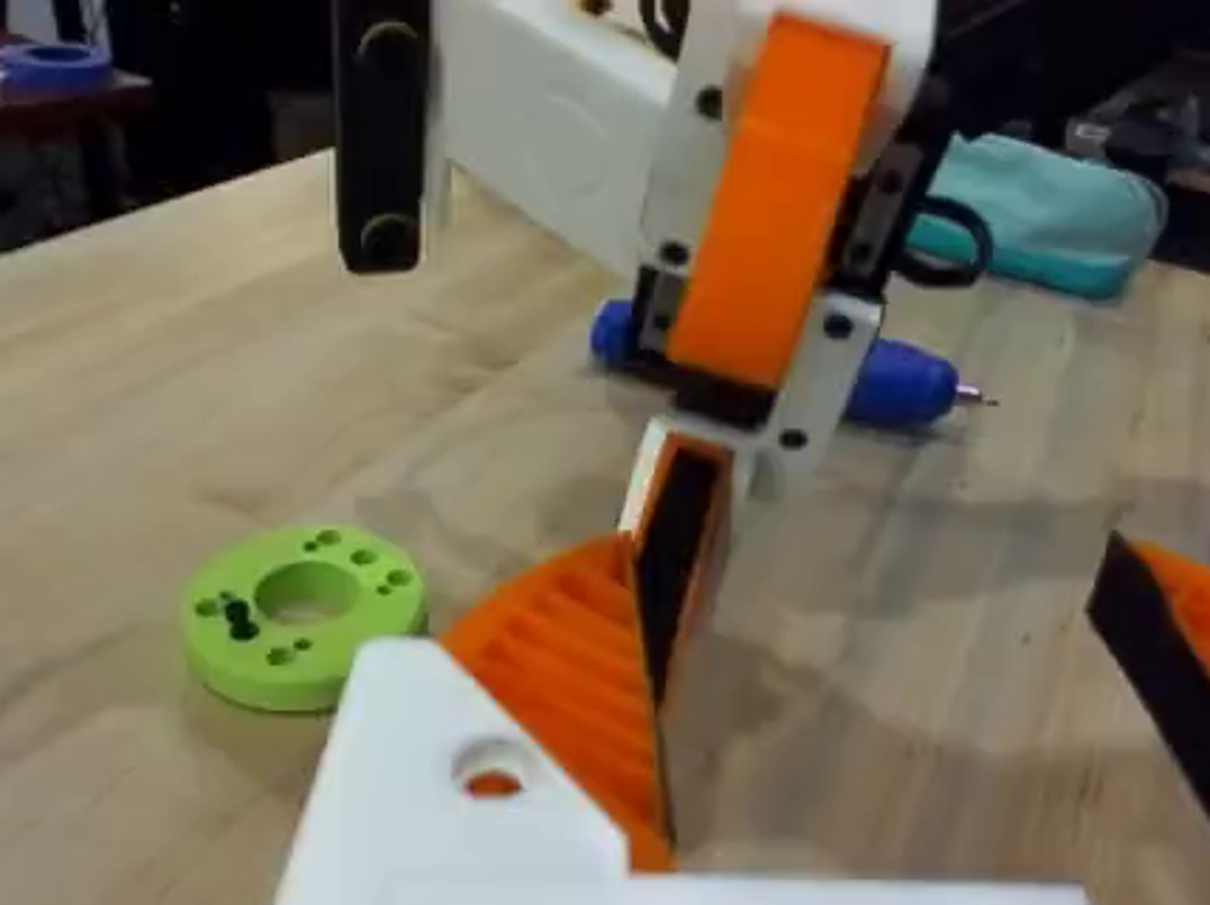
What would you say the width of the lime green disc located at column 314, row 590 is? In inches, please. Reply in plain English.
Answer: Roughly 3.1 inches.
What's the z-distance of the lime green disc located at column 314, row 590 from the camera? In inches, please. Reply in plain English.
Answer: Depth: 14.8 inches.
